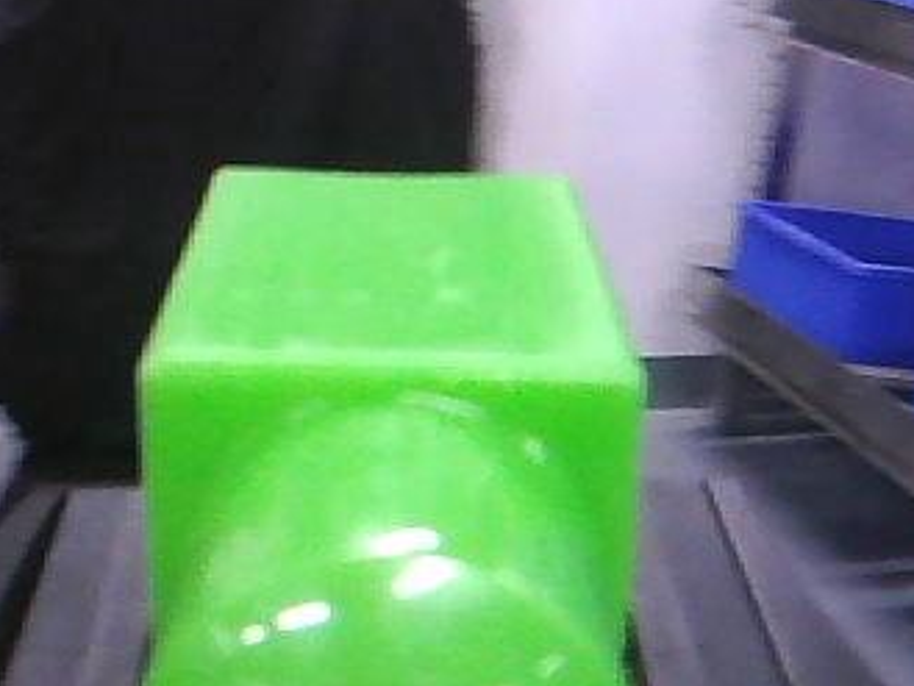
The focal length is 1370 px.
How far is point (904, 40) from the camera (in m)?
1.991
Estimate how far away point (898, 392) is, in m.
2.038
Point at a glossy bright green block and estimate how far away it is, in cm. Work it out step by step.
Pixel: (395, 381)
Edges: (151, 538), (632, 545)
Apparent size = sqrt((632 - 151)^2 + (545 - 538)^2) = 481 px
True size: about 3.0 cm
Distance from the camera = focal length * true size / apparent size = 1370 * 3.0 / 481 = 8.5 cm
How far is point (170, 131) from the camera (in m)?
1.495
